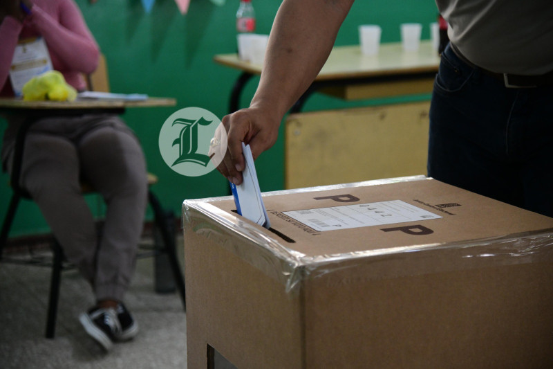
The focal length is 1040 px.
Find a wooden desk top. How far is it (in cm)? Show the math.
Position in the image: (359, 61)
Opposite edges: (216, 61), (437, 59)
Span in the image = sqrt((437 - 216)^2 + (61 - 59)^2) = 221 px
Physical span ≈ 69.4 cm
Depth = focal length * physical span / span in the image = 1040 * 69.4 / 221 = 326.6 cm
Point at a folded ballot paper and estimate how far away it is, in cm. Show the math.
Position in the image: (249, 193)
Opposite edges: (242, 142), (255, 222)
Span in the image = sqrt((255 - 242)^2 + (222 - 142)^2) = 81 px
Physical span ≈ 12.3 cm
Depth = focal length * physical span / span in the image = 1040 * 12.3 / 81 = 157.9 cm
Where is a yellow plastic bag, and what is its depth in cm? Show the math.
Position in the image: (48, 88)
Opposite edges: (23, 88), (76, 90)
Span in the image = sqrt((76 - 23)^2 + (90 - 88)^2) = 53 px
Physical span ≈ 13.8 cm
Depth = focal length * physical span / span in the image = 1040 * 13.8 / 53 = 270.8 cm
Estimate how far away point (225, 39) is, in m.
3.672
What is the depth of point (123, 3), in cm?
345.6
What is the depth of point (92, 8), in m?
3.411
